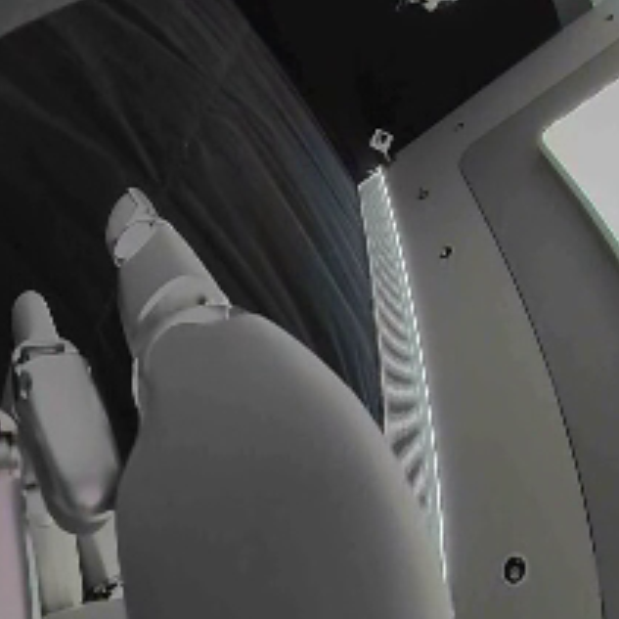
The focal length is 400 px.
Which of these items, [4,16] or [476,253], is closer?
[4,16]

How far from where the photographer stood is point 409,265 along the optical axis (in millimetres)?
2629

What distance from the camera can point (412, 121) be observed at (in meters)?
3.480

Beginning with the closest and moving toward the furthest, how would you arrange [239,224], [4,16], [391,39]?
[4,16]
[239,224]
[391,39]

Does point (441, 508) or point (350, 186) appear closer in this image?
point (441, 508)

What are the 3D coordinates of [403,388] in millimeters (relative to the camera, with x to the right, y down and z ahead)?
(474, 298, 1996)

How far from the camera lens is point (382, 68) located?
10.569 ft

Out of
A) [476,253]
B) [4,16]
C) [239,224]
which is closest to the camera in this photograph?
[4,16]

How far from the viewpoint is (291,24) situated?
2.961m

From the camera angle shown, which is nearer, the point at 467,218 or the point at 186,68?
the point at 186,68

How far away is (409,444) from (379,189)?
2082 millimetres

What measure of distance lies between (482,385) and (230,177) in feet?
4.229

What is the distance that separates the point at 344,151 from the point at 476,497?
2.688 meters

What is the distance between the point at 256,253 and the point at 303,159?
1.144 meters

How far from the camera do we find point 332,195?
2.683m

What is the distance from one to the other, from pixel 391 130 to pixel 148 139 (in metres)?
2.860

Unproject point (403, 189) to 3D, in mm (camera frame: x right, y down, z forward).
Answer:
(774, -754, 3223)

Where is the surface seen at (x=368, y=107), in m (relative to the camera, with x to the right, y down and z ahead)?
(0.573, -1.369, 3.393)

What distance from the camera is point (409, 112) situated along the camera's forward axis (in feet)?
11.292

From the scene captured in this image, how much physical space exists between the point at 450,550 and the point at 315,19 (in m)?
2.962

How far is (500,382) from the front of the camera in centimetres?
172.0

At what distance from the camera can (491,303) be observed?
2.006 metres

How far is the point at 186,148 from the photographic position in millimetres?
1253
